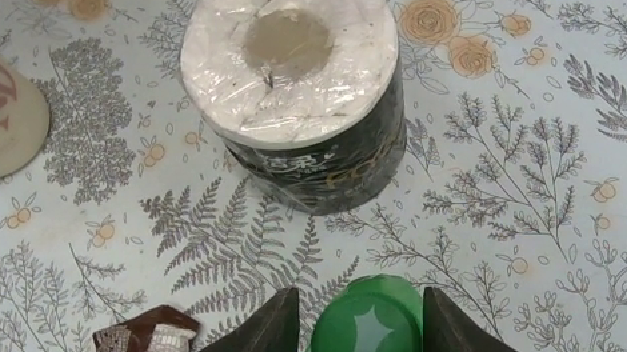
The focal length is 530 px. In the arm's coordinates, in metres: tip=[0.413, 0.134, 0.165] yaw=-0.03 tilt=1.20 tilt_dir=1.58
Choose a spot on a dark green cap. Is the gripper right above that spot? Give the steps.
Dark green cap: at (366, 342)
Going straight down, the gripper lands at: (359, 301)
Gap right in the image: about 0.003 m
Gap up in the image: about -0.013 m
Image right, in the arm's axes = (cos(yaw), sin(yaw)) = (cos(-0.03), sin(-0.03)) = (1.000, -0.030)
Image up, in the arm's axes = (-sin(yaw), cos(yaw)) = (0.030, 1.000)
Move = gap right * image right + gap up * image up = 0.003 * (1.000, -0.030) + (-0.013) * (0.030, 1.000) = (0.003, -0.013) m
Goal = tip + move = (0.413, 0.134) + (0.003, -0.013) = (0.416, 0.121) m
Distance to move = sqrt(0.003^2 + (-0.013)^2) = 0.013 m
Lined up (within 0.02 m)? 0.013 < 0.02, so yes
